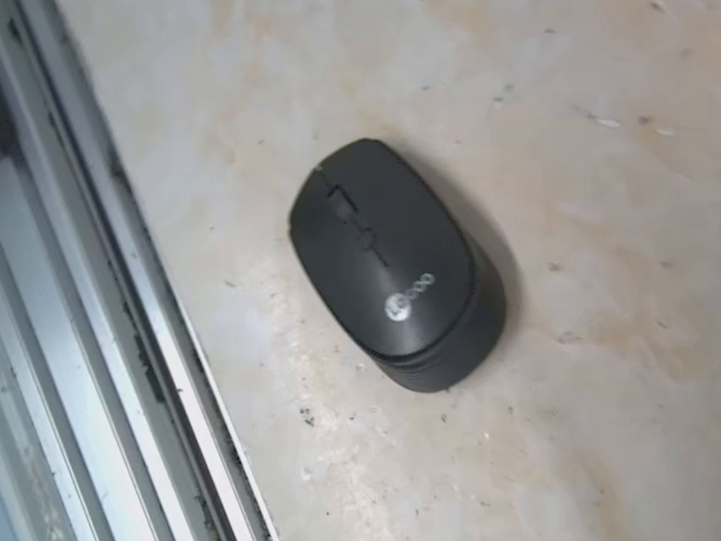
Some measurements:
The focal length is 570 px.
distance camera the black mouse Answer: 8.0 in
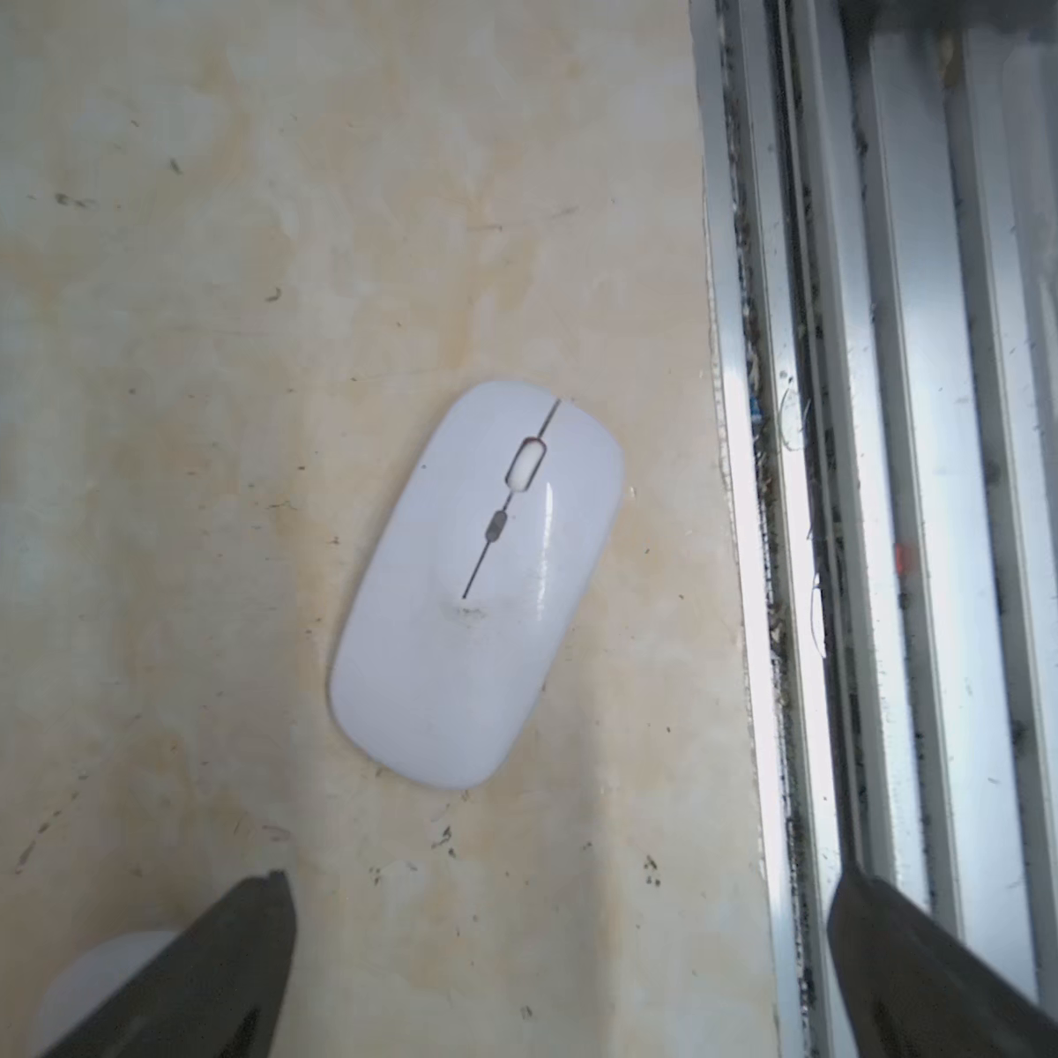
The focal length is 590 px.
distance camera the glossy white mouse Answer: 6.8 in
